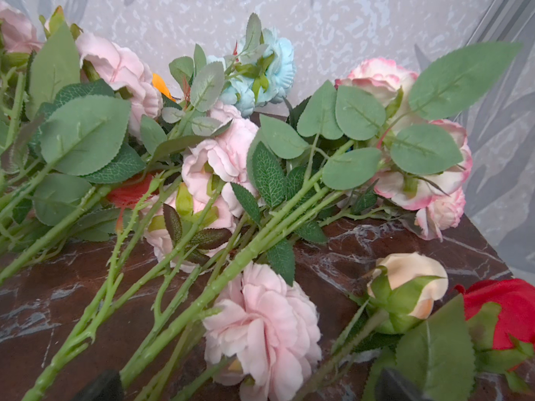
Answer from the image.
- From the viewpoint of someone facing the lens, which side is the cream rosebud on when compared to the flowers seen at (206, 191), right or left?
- left
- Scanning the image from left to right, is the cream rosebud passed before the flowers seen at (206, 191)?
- no
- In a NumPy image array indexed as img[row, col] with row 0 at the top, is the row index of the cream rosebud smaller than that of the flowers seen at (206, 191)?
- no
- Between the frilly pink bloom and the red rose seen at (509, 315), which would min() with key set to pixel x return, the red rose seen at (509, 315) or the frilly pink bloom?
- the frilly pink bloom
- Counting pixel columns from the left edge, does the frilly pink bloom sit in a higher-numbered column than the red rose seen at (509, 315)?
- no
